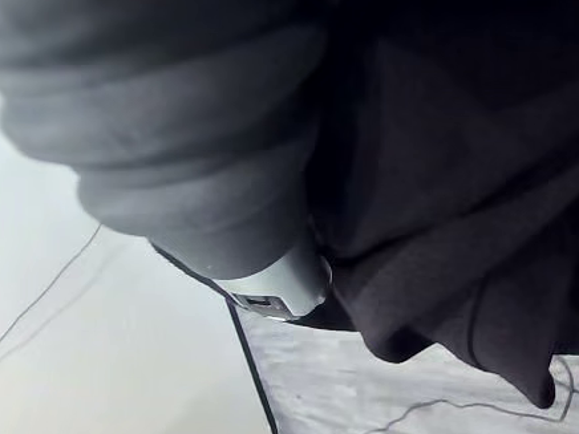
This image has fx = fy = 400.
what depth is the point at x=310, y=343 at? 1762 mm
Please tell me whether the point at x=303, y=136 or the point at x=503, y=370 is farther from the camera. the point at x=503, y=370
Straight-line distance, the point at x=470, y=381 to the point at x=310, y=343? 902 mm
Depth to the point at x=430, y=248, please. 78 mm
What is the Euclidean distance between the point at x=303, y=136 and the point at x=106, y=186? 35 mm
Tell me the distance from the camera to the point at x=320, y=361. 1710 mm
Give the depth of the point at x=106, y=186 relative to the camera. 71 mm
